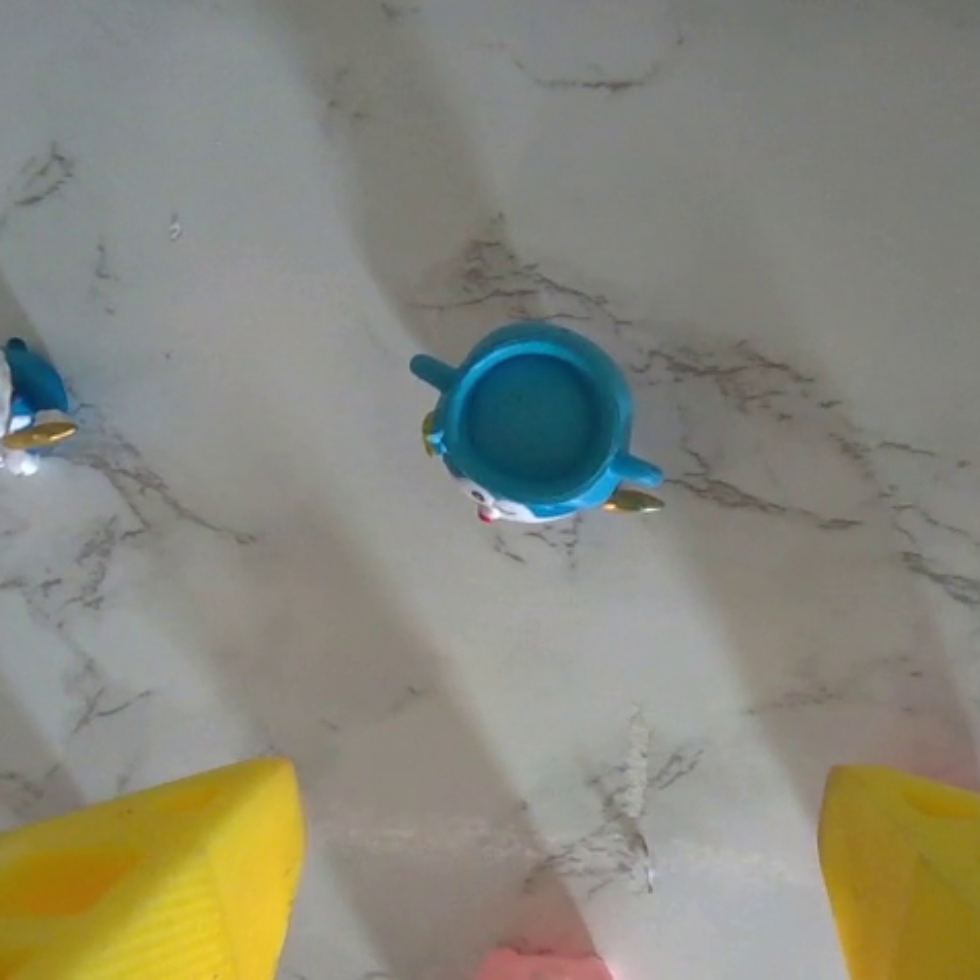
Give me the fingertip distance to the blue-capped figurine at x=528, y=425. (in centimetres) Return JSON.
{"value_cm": 4.7}
